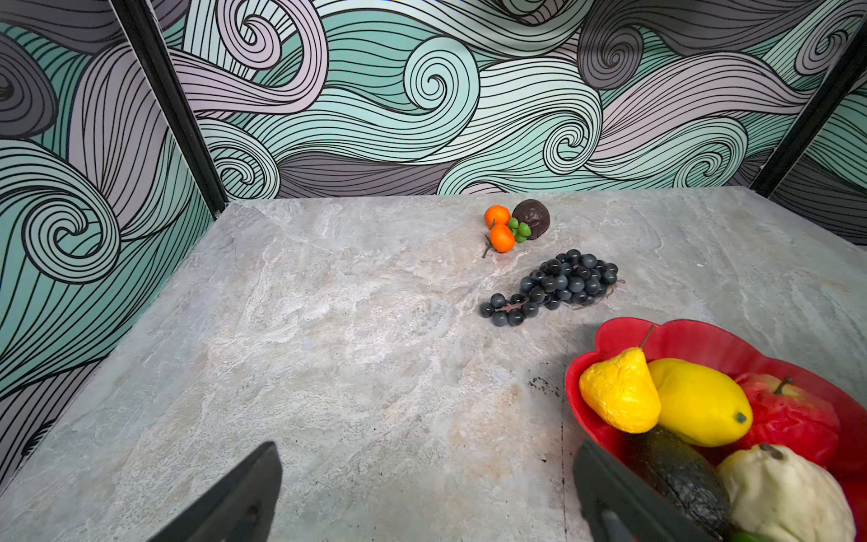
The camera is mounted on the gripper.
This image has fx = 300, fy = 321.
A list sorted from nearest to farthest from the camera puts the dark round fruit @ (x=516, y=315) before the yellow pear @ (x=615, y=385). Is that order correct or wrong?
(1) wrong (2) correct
1

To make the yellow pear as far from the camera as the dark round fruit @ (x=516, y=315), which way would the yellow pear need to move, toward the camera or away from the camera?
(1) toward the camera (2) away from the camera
2

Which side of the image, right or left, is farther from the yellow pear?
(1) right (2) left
2

